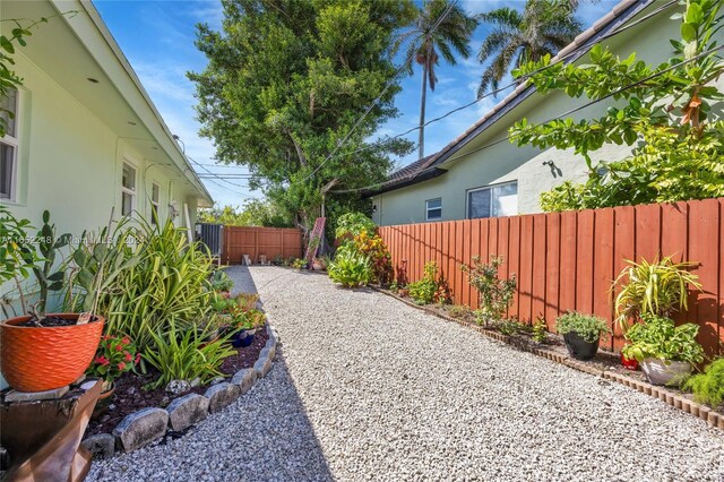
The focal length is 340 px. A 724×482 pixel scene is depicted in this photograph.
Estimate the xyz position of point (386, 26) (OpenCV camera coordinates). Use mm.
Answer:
(1004, -8847, 14195)

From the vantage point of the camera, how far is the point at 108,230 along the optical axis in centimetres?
300

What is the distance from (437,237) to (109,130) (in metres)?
5.83

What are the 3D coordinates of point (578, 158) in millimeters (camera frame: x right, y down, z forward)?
(3924, -1486, 6230)

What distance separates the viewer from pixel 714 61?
4203 mm

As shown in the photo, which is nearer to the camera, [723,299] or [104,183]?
[723,299]

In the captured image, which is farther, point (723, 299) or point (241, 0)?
point (241, 0)

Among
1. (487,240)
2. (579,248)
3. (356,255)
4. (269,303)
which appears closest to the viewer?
(579,248)

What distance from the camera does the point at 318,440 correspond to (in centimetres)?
238

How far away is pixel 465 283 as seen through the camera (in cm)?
630

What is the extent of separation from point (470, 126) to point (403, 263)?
3.76 metres

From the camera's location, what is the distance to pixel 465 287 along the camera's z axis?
20.7 ft

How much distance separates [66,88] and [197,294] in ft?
7.99

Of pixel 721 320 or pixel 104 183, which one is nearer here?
pixel 721 320

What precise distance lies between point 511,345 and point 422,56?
21386 mm

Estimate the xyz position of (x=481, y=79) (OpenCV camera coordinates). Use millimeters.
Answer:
(7086, -9571, 20422)

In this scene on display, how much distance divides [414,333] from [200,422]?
10.4ft

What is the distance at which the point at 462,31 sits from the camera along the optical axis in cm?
2048

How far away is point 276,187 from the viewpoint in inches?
576

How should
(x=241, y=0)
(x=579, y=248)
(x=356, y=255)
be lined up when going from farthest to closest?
(x=241, y=0) > (x=356, y=255) > (x=579, y=248)

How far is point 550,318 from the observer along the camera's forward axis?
15.4 feet

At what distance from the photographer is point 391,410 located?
2793mm

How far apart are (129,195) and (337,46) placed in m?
10.1
